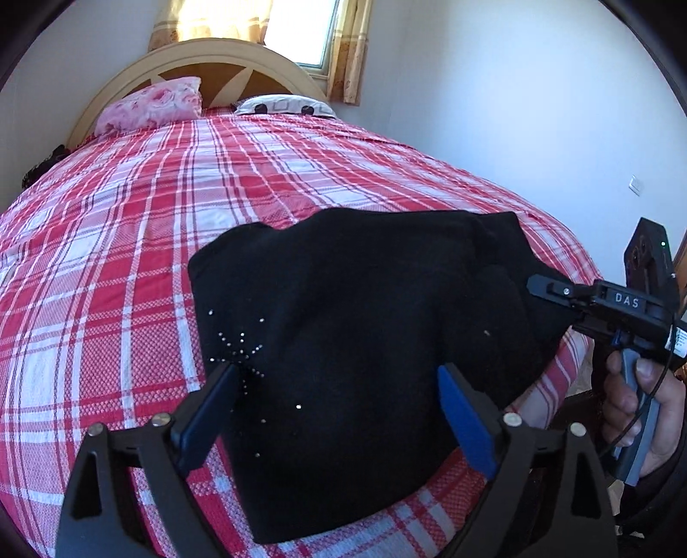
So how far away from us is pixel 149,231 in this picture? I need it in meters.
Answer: Maybe 0.217 meters.
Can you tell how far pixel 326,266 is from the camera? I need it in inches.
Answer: Pixel 326,266 sits about 5.1 inches away.
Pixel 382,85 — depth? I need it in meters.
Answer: Around 1.673 meters.
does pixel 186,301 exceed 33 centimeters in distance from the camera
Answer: no
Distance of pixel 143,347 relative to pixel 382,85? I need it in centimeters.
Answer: Close to 240.7 centimeters.
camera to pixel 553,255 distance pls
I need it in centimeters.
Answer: I'd say 32.2 centimeters.
